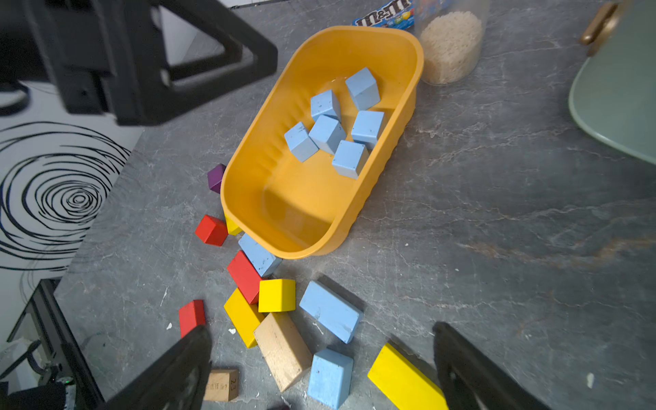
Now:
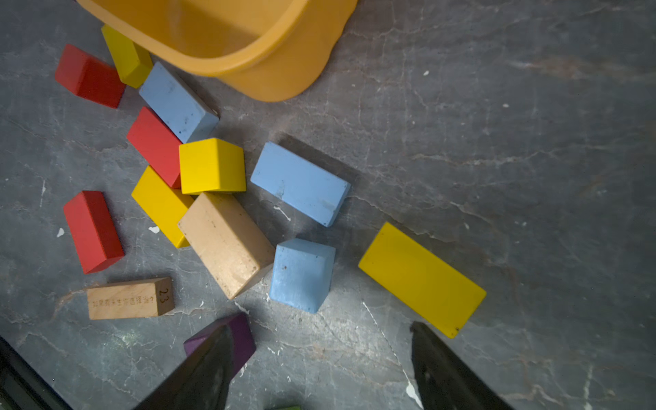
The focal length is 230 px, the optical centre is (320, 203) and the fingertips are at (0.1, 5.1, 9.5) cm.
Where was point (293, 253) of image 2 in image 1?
[324, 361]
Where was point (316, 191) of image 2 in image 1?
[340, 317]
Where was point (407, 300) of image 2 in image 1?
[401, 408]
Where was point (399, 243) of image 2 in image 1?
[396, 361]
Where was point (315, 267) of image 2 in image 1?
[338, 374]
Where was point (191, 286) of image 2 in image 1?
[251, 378]
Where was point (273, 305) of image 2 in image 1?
[309, 401]
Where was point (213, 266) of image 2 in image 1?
[273, 365]
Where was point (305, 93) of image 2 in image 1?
[335, 250]
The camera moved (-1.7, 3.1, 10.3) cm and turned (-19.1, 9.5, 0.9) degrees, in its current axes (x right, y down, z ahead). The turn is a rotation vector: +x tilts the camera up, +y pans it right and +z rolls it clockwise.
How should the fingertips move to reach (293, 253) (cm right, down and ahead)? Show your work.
Match in image 1: (324, 361)
Lens distortion: small, but non-square pixels can throw off triangulation
Estimated depth: about 12.8 cm
Right of the camera: about -1.5 cm
Down from the camera: about 2.6 cm
Offset = (right, down, depth) - fingertips = (-1.5, 2.6, 12.8) - (0.1, 5.1, 9.5) = (-1.6, -2.5, 3.3) cm
If I closed now, would that point be between the fingertips? no
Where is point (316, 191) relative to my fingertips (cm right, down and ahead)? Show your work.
Match in image 1: (340, 317)
Lens distortion: small, but non-square pixels can throw off triangulation
Estimated depth: about 14.0 cm
Right of the camera = (x - centre x) * depth / focal length = (316 - 320) * 14.0 / 230 = -0.2 cm
Down from the camera = (y - centre y) * depth / focal length = (191 - 203) * 14.0 / 230 = -0.7 cm
Offset = (right, down, depth) - fingertips = (-0.2, -0.7, 14.0) - (0.1, 5.1, 9.5) = (-0.3, -5.8, 4.5) cm
If I closed now, would that point be between the fingertips? no
